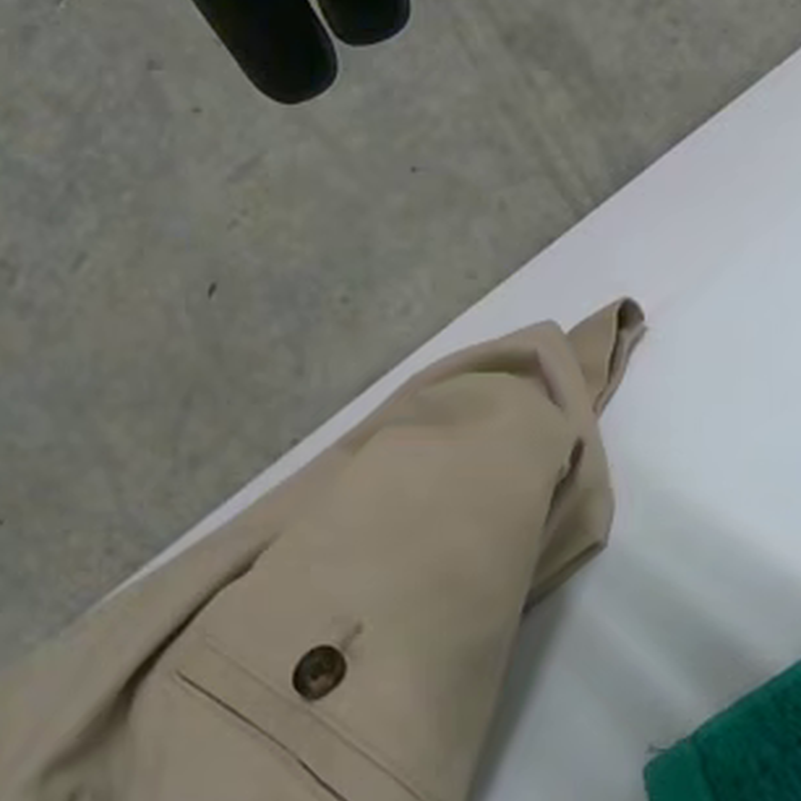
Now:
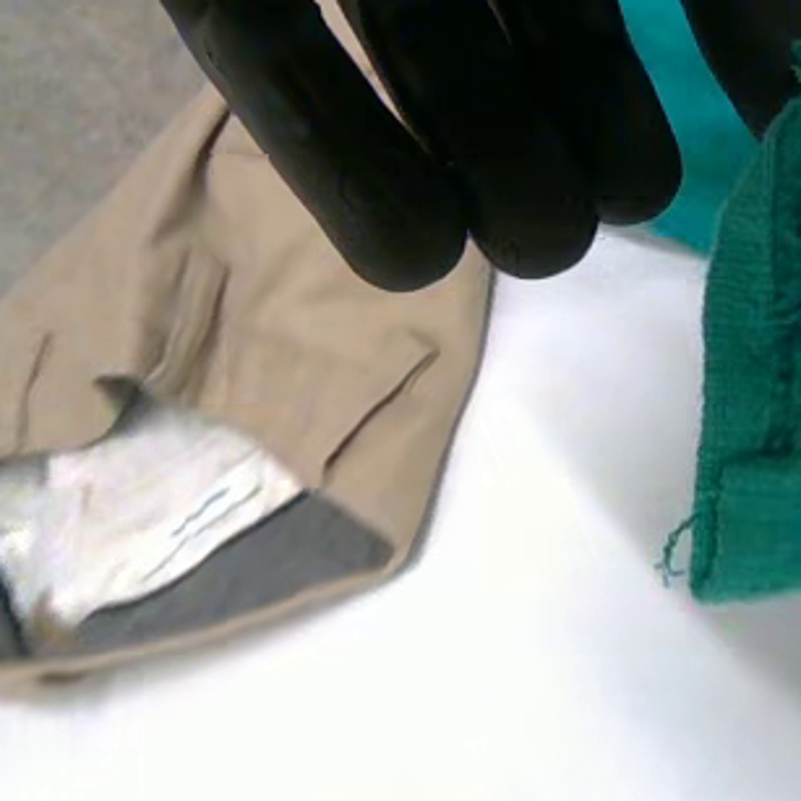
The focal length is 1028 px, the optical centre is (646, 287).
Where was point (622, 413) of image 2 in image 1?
out of view
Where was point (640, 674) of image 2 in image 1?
out of view
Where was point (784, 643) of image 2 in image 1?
out of view
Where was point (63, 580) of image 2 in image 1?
out of view
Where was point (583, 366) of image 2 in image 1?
out of view
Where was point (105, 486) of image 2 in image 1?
out of view
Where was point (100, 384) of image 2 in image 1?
out of view
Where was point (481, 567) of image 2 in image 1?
out of view
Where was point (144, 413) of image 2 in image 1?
out of view
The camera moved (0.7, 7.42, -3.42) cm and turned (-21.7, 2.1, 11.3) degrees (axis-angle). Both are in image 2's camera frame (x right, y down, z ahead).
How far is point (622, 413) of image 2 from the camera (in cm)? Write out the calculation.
In image 1: out of view, so can't triangulate
Depth by eye ≈ 27.0 cm
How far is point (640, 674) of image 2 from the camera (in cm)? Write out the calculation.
In image 1: out of view, so can't triangulate
Depth by eye ≈ 23.8 cm
